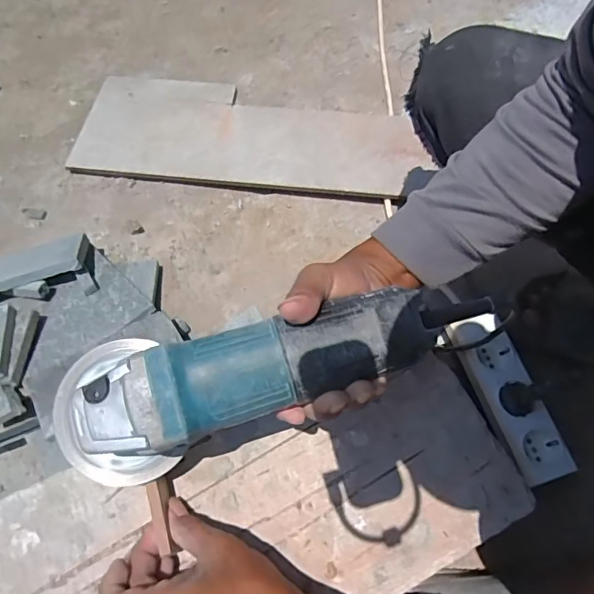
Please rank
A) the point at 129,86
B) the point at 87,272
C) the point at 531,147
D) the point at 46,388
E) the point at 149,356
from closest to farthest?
the point at 149,356 < the point at 531,147 < the point at 46,388 < the point at 87,272 < the point at 129,86

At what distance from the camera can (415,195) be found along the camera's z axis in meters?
0.387

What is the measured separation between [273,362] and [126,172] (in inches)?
18.94

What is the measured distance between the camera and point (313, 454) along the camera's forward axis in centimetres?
41.5

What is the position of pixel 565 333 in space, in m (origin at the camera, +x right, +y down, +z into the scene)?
(0.314, 0.043, 0.566)

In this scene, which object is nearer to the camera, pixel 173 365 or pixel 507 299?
pixel 173 365

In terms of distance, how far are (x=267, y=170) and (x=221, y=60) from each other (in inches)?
10.94

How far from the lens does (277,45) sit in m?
0.833

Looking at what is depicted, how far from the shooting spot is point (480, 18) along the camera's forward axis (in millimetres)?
904

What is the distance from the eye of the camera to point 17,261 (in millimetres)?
571

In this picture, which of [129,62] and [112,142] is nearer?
[112,142]

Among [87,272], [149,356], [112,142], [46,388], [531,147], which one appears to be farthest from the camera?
[112,142]

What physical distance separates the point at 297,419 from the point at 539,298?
0.400m

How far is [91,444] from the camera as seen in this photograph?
0.310 meters

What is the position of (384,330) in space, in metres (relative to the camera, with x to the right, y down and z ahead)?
(0.058, 0.022, 0.317)

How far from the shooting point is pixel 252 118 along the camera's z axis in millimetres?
735

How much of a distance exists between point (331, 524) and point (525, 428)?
0.771 feet

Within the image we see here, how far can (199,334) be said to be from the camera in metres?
0.578

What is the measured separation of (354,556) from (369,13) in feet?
2.886

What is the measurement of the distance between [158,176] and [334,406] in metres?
0.476

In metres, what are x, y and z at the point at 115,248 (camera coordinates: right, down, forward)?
(-0.235, -0.063, 0.626)

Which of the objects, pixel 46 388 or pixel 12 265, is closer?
pixel 46 388

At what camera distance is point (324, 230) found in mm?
652
